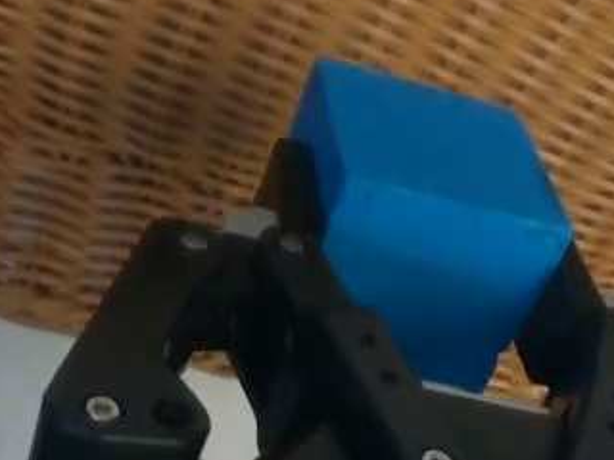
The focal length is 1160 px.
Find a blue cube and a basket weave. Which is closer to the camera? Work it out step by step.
Blue cube: pixel (446, 223), depth ≈ 20.1 cm
Basket weave: pixel (27, 81), depth ≈ 32.7 cm
Compare the depths: 20.1 < 32.7
Closer to the camera: blue cube
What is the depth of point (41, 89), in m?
0.329
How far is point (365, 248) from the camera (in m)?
0.204
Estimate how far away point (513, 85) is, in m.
0.347
